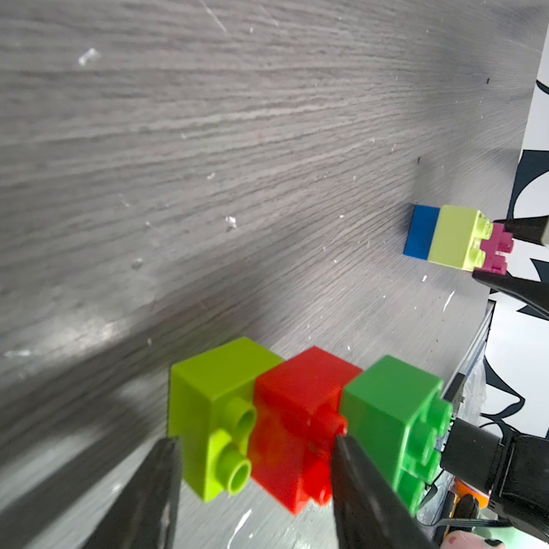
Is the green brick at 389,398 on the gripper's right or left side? Right.
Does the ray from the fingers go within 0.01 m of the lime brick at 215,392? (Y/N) N.
